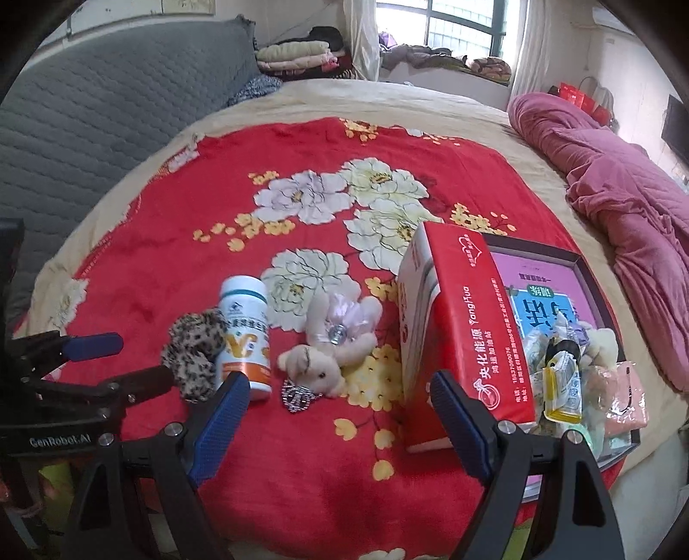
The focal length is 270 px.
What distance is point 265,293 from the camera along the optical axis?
25.2 cm

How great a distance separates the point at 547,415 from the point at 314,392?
0.637 ft

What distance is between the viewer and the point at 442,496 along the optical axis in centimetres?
15.4

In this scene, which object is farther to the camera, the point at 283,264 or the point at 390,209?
the point at 390,209

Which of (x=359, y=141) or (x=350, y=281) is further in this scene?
(x=359, y=141)

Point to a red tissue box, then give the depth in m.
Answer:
(456, 327), 0.158 m

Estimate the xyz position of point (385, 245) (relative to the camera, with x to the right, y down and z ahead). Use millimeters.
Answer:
(52, -67, 312)

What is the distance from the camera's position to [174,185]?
0.436 metres

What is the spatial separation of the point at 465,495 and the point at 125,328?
0.390 meters

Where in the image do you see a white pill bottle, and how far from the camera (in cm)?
[245, 336], 20.6 cm

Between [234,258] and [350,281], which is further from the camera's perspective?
[234,258]

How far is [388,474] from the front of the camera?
0.532ft

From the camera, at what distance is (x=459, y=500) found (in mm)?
151

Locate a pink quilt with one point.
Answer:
[624, 185]

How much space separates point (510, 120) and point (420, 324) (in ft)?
4.003

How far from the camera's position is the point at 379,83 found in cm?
118.0

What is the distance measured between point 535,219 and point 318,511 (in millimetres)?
533

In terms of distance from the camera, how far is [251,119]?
691mm

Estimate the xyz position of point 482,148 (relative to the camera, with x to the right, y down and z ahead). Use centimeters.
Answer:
(37.0, -40.3, 54.0)

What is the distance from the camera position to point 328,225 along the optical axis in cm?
33.5

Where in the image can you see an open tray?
(576, 263)

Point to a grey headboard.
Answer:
(86, 129)
